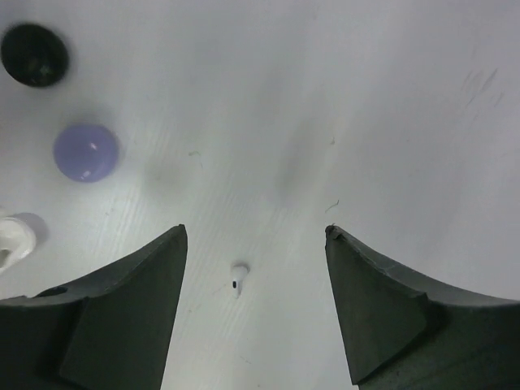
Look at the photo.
### Which half of the photo should I crop off to keep the purple disc, right or left?
1. right
2. left
1. right

### In a mirrored, selfie-style preview of this shot, which way from the purple disc is the white earbud near (240,270): left or right?
1. right
2. left
2. left

### Viewed upside down, would the white earbud near (240,270) look higher in the photo than the purple disc?
1. no
2. yes
2. yes

